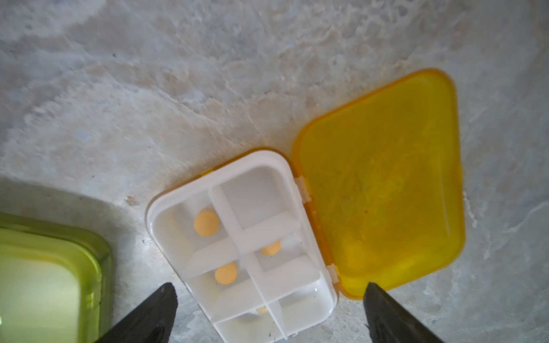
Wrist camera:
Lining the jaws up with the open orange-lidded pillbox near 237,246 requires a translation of 1.7 cm to the left and 0.9 cm up.
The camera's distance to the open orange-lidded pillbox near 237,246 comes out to 10.8 cm.
